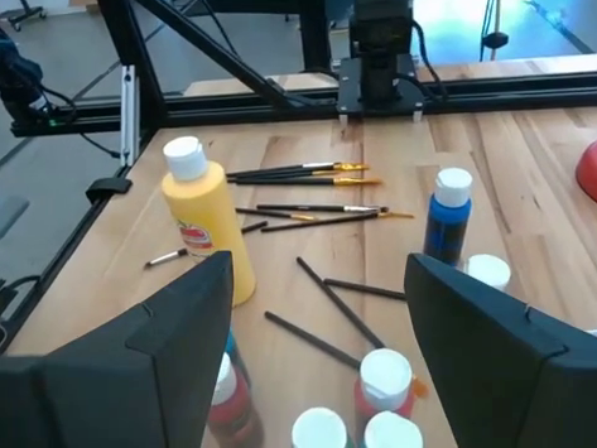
**Question:** Should the jaws be shifted right to match up with the red bottle at (235, 423)?
**Answer:** no

**Question:** Okay so which is closer to the fingers, the yellow bottle at (193, 183) or the blue bottle at (451, 206)?
**Answer:** The yellow bottle is the nearer one.

**Question:** How far is it, along the gripper's heading, from the fingertips to the red bottle at (235, 423)?
**Answer:** Approx. 4 inches.

